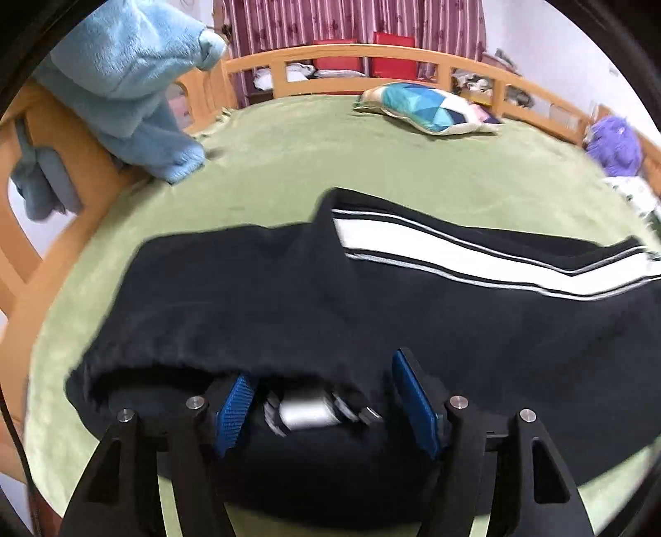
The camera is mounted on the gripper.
How far into the scene is the surface at (141, 155), counting from the camera (centimetres)? Just the number.
=> 34.4
how far between the surface at (410, 214) and the surface at (511, 457)
I need it in centimetres. Just the number.
=> 20.0
Find the real distance, not the image one, between the surface at (236, 209) and the surface at (141, 155). I need it in centimetres. Just the number.
=> 29.2
how far the surface at (409, 132) from the surface at (523, 186)
I need it in centimetres. Just the number.
=> 28.5
Camera-to-surface at (410, 214) range (centimetres)? Just the number.
=> 21.0
Tell me which of the surface at (187, 184) and the surface at (511, 457) is more distant from the lens.
=> surface at (187, 184)
